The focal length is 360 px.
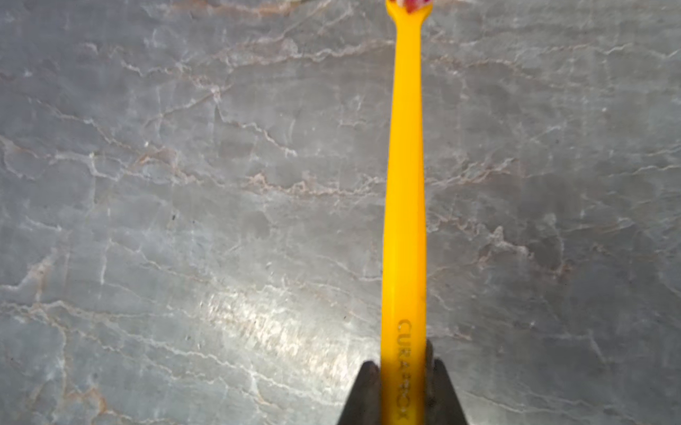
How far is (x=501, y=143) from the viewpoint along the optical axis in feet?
0.54

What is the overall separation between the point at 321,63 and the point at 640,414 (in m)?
0.22

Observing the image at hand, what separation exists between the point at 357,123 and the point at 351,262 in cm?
6.7

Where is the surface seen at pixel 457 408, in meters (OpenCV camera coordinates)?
(0.027, 0.040, 0.079)

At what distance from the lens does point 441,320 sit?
0.17m

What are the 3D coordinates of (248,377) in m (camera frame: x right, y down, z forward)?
(-0.043, 0.076, 0.194)

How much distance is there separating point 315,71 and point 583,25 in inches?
5.54

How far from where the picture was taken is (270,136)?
0.649ft

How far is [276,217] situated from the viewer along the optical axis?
195 millimetres

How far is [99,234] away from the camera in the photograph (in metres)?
0.22

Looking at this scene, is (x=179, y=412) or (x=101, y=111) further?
(x=101, y=111)

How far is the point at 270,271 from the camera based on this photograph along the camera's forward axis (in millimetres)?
194

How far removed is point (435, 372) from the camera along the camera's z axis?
0.281 feet

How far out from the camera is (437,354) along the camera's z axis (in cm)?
16.9

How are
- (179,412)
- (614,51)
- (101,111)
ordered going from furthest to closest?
(101,111), (179,412), (614,51)

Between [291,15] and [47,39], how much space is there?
0.15 metres

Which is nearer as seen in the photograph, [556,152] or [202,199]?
[556,152]

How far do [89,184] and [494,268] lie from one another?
0.23 m

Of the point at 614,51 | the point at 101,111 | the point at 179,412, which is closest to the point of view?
the point at 614,51

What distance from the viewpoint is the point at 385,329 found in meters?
0.08

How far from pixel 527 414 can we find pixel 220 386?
14.9cm

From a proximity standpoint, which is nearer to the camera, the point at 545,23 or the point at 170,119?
the point at 545,23

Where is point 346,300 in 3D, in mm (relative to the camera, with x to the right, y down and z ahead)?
(5, 40, 182)
